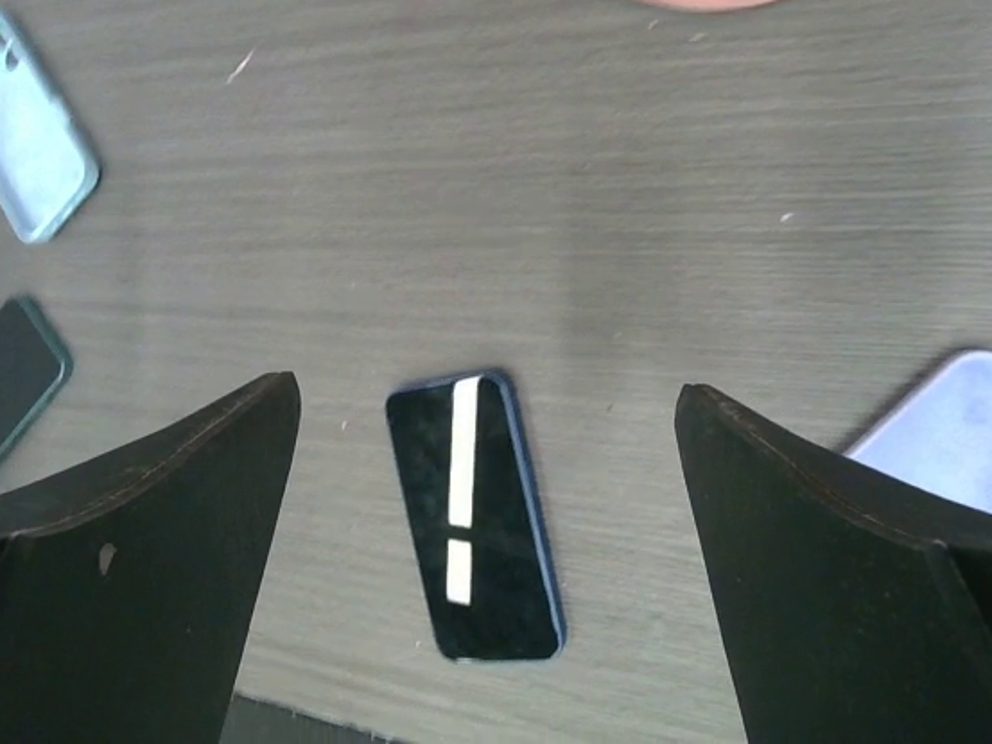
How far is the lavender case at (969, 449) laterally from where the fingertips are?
Just about 19.6 cm right.
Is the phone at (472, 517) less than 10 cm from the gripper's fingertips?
nope
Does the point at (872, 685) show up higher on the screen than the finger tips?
Nope.
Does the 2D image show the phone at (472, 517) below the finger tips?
Yep.
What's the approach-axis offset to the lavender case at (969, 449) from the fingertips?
Looks like 5.9 cm.
